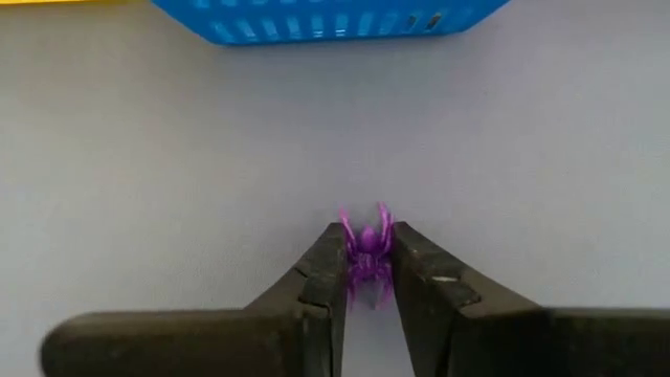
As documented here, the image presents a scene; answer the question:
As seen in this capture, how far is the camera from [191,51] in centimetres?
11.3

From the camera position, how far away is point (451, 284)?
0.067 m

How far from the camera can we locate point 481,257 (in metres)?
0.101

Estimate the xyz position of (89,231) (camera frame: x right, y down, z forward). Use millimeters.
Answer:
(-77, 14, 107)

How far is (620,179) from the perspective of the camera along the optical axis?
0.101 meters

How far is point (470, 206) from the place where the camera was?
10.3 cm

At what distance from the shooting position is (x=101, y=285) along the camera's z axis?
10.5 centimetres

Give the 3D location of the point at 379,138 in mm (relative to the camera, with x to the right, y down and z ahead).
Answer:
(15, -16, 107)

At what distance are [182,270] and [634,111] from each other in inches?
5.83

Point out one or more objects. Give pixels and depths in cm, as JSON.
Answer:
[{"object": "tiny purple spider trinket", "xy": [365, 252], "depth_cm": 9.9}]

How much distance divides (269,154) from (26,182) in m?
0.079

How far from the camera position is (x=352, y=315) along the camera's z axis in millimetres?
97

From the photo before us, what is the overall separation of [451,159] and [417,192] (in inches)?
0.59

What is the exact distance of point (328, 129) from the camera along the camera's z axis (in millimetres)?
108

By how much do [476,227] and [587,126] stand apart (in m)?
0.047
